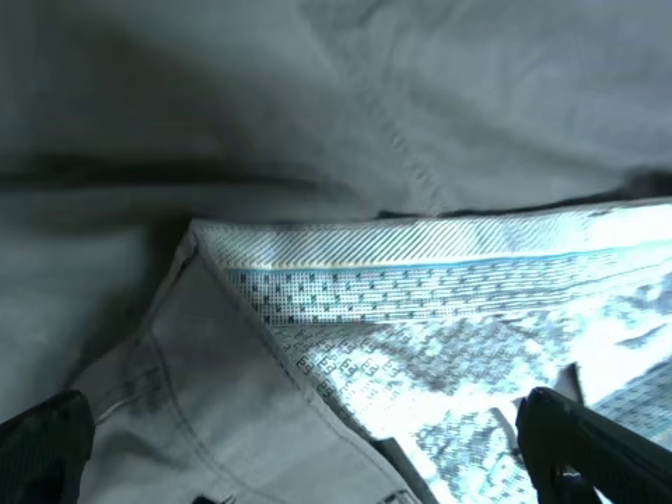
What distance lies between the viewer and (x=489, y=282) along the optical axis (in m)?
0.203

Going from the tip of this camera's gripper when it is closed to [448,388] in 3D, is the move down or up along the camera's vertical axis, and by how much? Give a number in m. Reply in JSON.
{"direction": "down", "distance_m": 0.022}

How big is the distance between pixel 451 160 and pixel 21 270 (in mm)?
186

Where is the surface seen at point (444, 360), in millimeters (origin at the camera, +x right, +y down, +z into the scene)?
(45, 45, 191)

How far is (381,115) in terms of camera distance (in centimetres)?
19.9

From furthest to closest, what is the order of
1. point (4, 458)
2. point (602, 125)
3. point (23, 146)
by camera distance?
1. point (602, 125)
2. point (23, 146)
3. point (4, 458)

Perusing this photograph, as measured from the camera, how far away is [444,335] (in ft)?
0.640

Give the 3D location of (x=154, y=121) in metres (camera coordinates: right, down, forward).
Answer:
(-0.070, -0.051, 0.171)

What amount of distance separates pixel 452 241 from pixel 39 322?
17.3cm

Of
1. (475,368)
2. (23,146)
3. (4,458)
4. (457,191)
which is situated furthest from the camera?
(457,191)

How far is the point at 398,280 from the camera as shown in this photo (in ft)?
0.639

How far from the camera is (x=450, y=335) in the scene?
19.6 cm

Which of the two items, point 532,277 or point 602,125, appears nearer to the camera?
point 532,277

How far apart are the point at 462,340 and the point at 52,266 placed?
0.168 meters

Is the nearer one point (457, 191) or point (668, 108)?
point (457, 191)

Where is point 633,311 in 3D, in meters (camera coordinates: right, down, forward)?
(0.141, 0.028, 0.224)

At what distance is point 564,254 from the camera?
215mm

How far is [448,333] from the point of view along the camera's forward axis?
19.6cm

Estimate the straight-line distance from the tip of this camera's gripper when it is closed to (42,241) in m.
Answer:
0.132

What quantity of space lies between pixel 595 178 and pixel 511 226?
0.077m

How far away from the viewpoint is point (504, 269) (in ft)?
0.675

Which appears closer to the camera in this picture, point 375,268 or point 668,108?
point 375,268

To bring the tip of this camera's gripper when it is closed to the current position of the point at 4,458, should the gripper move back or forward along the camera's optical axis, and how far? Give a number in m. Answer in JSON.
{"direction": "back", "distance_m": 0.030}

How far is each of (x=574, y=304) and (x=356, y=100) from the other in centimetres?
13.4

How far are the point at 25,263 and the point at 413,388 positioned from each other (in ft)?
0.522

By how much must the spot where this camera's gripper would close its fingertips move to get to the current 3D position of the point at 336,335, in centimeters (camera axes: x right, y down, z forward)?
(0.7, 0.0, 9.0)

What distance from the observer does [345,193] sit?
0.653 feet
